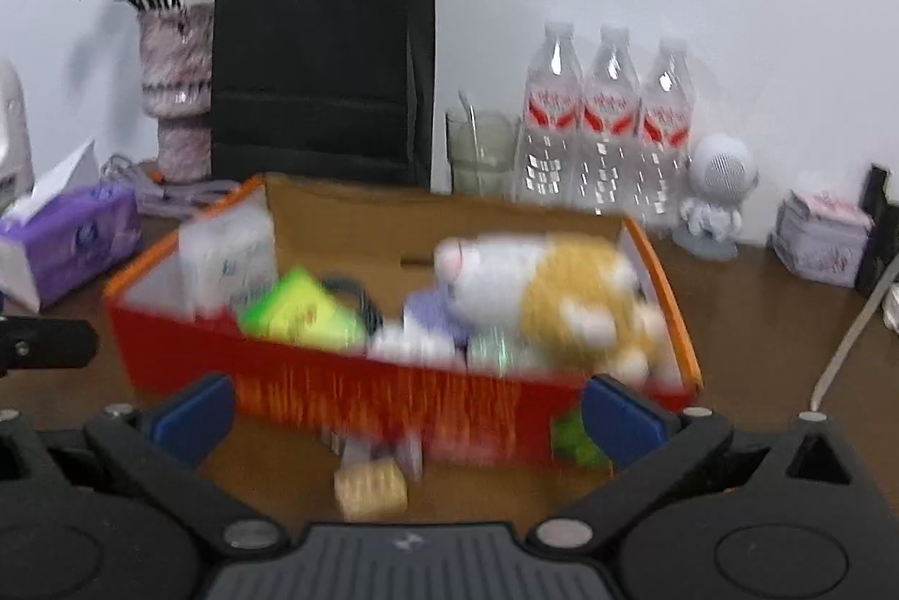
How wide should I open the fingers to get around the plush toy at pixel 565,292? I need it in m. 0.059 m
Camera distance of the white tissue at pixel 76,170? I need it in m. 0.409 m
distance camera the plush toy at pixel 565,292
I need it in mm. 249 mm
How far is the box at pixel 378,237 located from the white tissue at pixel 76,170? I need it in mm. 287 mm
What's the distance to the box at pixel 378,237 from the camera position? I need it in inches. 18.6 in
